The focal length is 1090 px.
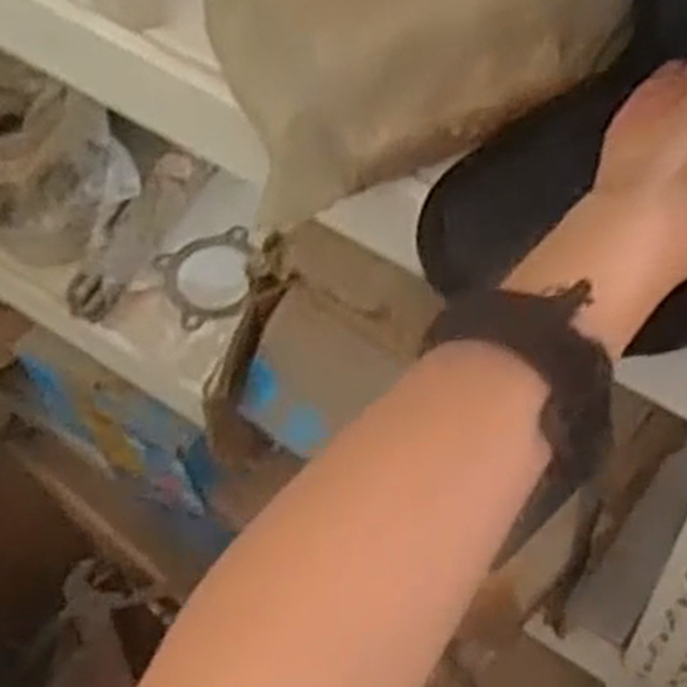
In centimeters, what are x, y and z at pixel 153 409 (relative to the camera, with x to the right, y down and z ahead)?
(-14.7, 5.4, 87.0)

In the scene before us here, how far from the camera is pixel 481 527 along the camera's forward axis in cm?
29.8

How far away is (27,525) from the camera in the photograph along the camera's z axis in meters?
1.223

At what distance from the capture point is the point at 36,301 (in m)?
0.895

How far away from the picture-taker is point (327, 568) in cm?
26.1

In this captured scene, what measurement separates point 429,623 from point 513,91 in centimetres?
22.5

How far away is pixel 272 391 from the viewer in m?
0.658

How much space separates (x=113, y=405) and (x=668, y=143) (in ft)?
1.955

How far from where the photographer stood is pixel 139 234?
2.862 ft

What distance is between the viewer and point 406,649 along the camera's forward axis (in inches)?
10.78

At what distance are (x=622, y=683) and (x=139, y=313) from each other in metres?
0.451

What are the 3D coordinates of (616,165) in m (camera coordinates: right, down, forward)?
(0.100, -0.064, 0.396)

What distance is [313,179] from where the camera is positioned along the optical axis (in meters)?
0.411

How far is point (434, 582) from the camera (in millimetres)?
284

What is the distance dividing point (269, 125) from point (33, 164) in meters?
0.445

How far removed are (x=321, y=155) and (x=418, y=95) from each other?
4.2 centimetres

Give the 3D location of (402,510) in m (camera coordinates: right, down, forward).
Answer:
(0.015, 0.043, 0.276)
